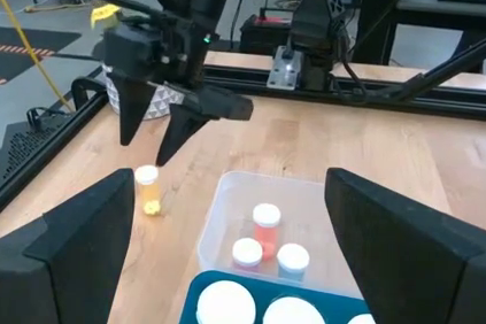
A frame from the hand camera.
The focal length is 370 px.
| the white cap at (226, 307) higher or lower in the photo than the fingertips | lower |
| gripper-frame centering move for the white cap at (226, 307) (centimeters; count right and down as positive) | 1.1, 17.5 |
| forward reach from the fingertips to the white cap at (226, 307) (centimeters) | 12.1 |
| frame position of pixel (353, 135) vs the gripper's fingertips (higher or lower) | higher |
